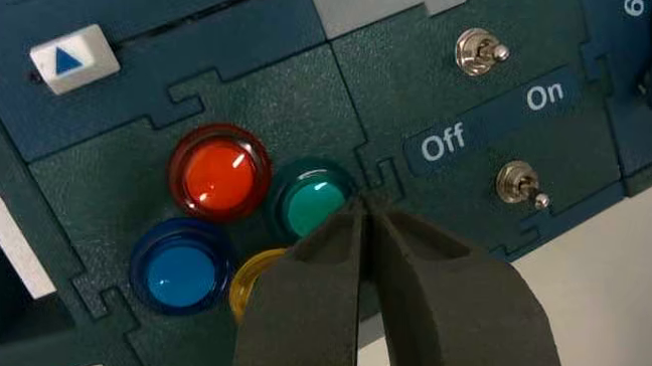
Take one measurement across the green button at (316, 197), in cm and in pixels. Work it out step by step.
Real size ≈ 2.0 cm
Edge pixels: (288, 223), (333, 183)
Size in the image = √((333 − 288)² + (223 − 183)²) = 60 px
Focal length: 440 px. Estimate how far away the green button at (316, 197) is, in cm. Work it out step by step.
Depth = focal length × real size ÷ size in the image = 440 × 2.0 ÷ 60 = 14.7 cm
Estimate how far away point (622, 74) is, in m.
0.177
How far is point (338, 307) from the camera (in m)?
0.073
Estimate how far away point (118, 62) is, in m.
0.129
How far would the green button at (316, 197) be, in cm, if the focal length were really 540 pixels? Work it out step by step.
Depth = focal length × real size ÷ size in the image = 540 × 2.0 ÷ 60 = 18.0 cm
